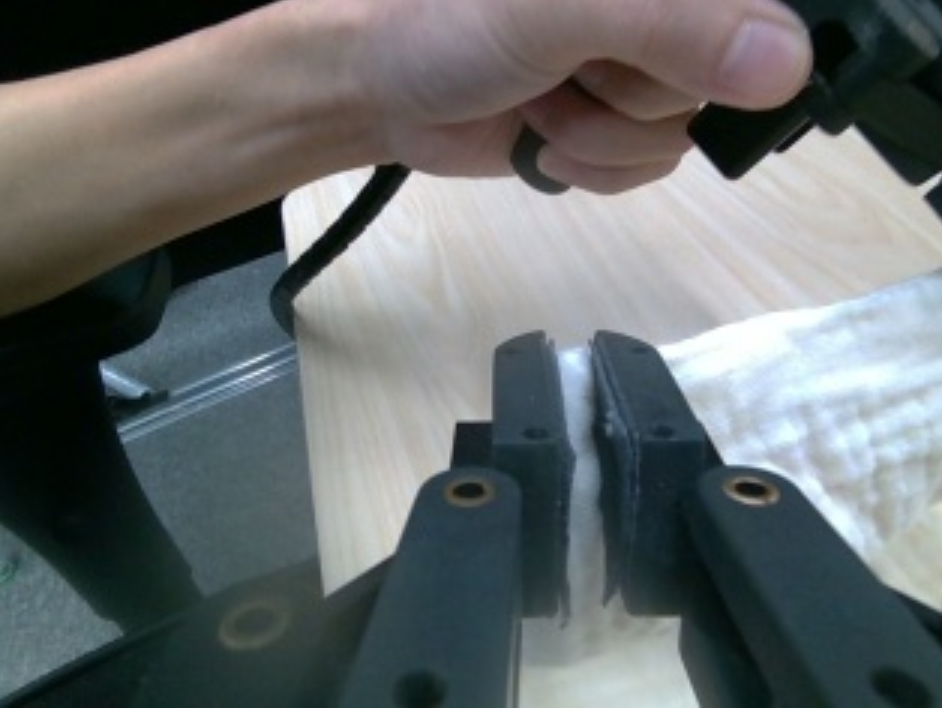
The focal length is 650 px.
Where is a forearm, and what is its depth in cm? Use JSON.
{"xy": [55, 172], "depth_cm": 21.0}
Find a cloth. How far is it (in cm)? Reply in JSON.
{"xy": [877, 394], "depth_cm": 11.7}
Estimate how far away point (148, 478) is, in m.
1.197
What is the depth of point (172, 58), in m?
0.190
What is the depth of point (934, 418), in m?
0.114
